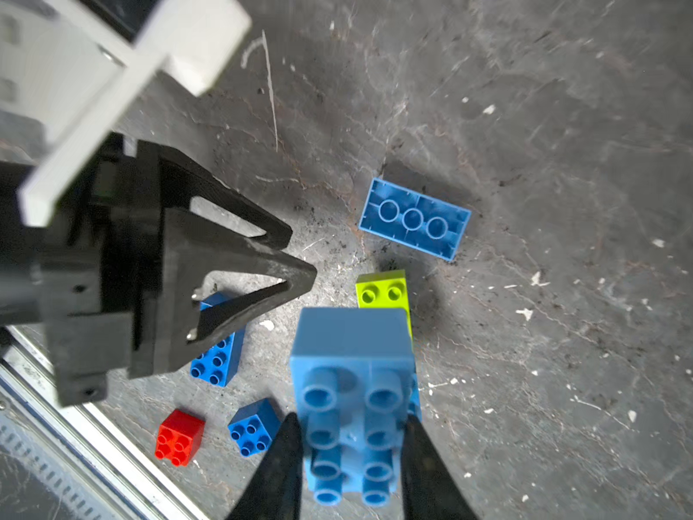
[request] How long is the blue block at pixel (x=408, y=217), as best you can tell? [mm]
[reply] Roughly 65 mm.
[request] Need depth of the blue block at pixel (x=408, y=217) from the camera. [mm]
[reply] Roughly 191 mm.
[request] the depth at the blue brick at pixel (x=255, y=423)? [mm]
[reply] Roughly 239 mm.
